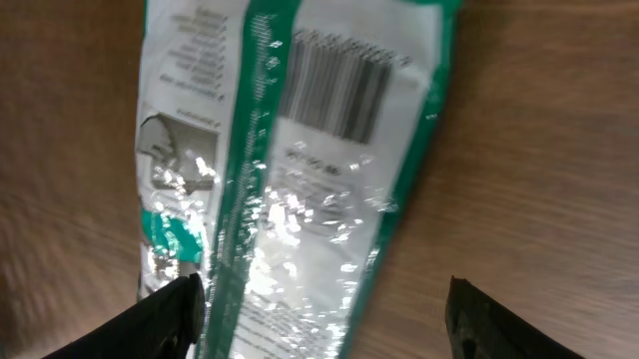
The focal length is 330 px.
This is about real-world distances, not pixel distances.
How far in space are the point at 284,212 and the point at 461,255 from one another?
68 mm

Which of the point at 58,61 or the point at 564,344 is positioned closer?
the point at 564,344

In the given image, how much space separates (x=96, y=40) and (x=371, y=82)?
17.1cm

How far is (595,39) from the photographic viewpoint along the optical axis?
0.09 metres

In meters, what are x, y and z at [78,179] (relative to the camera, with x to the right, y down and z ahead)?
(-0.162, 0.001, 0.219)

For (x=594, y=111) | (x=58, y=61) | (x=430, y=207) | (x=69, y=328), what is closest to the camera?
(x=594, y=111)

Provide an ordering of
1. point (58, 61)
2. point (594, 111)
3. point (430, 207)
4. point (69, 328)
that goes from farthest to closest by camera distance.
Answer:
1. point (69, 328)
2. point (58, 61)
3. point (430, 207)
4. point (594, 111)

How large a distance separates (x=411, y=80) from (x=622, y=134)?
0.199 feet

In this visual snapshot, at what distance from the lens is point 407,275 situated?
12.7cm

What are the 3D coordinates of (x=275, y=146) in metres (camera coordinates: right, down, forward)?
(-0.016, -0.012, 0.123)

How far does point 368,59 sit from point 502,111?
0.05 metres

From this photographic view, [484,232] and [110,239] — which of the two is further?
[110,239]

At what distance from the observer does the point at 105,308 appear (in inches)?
9.32

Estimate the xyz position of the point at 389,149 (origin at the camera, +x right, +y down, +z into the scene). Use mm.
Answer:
(24, -10, 107)

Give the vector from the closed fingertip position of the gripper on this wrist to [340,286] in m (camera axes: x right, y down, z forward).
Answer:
(0.010, 0.008, 0.033)

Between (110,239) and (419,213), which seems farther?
(110,239)

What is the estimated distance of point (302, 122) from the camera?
0.381ft

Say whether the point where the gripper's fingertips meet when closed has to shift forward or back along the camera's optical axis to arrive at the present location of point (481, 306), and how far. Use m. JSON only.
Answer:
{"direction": "back", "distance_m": 0.019}

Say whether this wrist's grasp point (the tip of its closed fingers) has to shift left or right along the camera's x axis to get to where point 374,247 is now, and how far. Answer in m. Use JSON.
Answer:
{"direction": "right", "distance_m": 0.022}

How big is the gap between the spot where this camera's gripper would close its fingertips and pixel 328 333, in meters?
0.05

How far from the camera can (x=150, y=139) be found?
150mm

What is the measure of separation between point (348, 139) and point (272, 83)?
0.115ft

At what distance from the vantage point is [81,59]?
0.19 m

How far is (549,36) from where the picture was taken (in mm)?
94

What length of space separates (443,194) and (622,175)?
49 mm

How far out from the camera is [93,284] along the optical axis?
0.24m

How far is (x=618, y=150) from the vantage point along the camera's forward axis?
0.302ft
